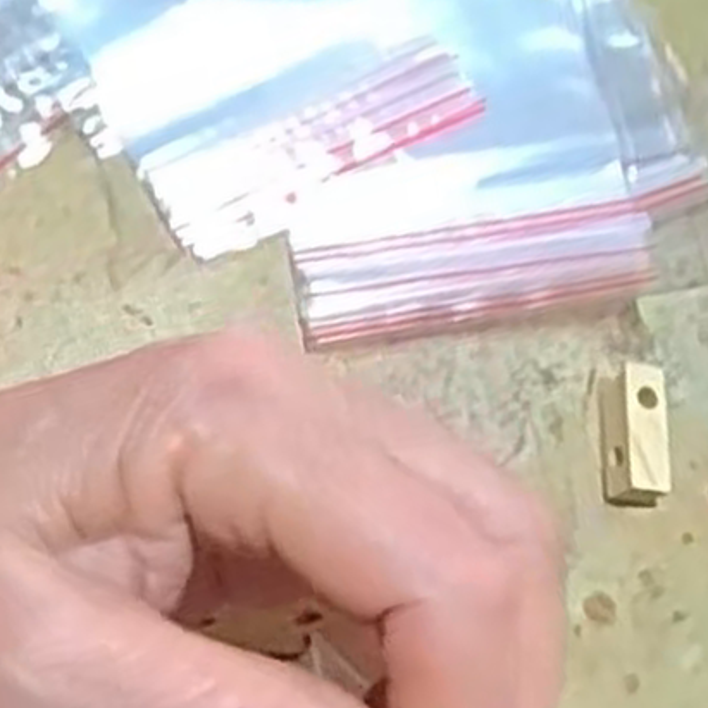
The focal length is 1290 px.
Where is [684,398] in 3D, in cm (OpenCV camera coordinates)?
(7.7, 1.1, 32.0)

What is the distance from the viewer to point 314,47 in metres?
0.330

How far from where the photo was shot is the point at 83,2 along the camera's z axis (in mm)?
329

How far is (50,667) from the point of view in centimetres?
16.5

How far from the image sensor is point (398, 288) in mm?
312

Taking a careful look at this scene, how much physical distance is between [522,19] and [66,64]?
4.61 inches

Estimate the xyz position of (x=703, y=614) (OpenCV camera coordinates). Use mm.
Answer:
(78, 59, 303)

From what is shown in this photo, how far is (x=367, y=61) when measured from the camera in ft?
1.083

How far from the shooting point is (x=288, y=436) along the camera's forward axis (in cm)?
17.7

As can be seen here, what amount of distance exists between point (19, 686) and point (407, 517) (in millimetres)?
56

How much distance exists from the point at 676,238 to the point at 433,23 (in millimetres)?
81

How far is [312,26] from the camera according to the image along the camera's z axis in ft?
1.092

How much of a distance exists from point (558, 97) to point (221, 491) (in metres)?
0.191

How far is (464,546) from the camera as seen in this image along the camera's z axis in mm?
173

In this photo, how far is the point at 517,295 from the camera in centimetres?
31.2

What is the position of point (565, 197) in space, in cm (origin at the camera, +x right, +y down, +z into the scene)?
(5.0, -3.7, 32.3)
